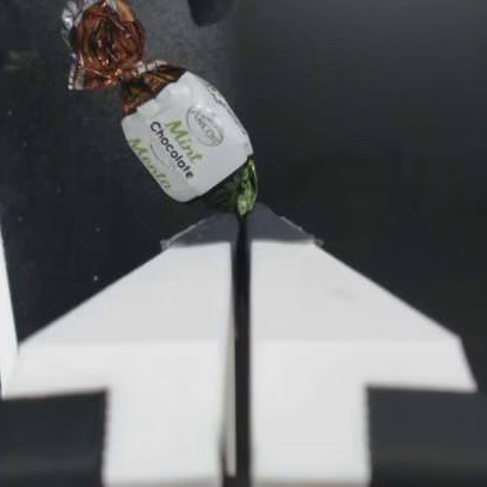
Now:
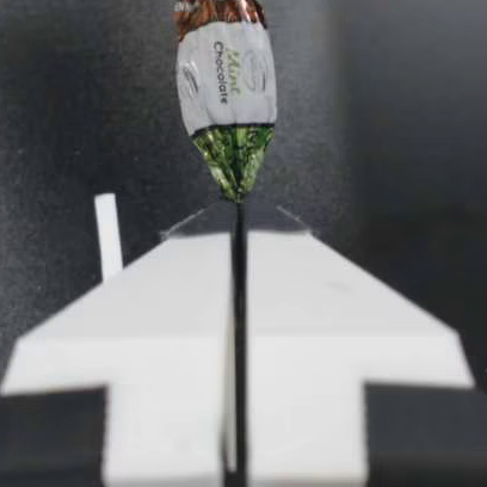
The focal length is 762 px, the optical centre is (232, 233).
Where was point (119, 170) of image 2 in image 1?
out of view
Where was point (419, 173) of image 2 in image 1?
[303, 125]
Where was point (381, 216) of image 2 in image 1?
[264, 170]
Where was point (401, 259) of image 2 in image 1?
[285, 213]
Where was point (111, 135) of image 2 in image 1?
out of view
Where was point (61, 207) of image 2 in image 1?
out of view
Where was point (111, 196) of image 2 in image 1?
out of view
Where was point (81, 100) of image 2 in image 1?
out of view
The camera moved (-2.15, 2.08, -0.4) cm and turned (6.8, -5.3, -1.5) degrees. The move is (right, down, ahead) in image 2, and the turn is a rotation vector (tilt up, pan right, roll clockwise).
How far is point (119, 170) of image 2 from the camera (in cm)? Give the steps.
In image 1: out of view, so can't triangulate
Estimated depth ≈ 33.0 cm
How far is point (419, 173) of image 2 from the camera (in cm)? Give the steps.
In image 1: (303, 125)
Lens distortion: small
Corrected for the turn = (303, 125) rotated by (-6.8, 5.3, 1.5) degrees = (376, 218)
Parallax in y = 218 - 173 = 45 px
Pixels from centre = 218 - 233 = -15 px
Depth = (focal length * move down - pixels from centre * move ahead) / parallax = (762 * 2.08 - (-15) * (-0.4)) / 45 = (1584.96 - 6) / 45 = 1578.96 / 45 = 35.1 cm
